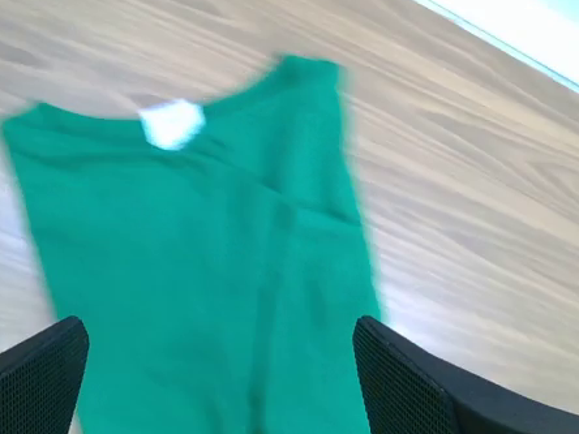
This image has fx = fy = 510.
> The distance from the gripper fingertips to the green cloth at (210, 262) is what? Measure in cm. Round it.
The fingertips are 18 cm from the green cloth at (210, 262).
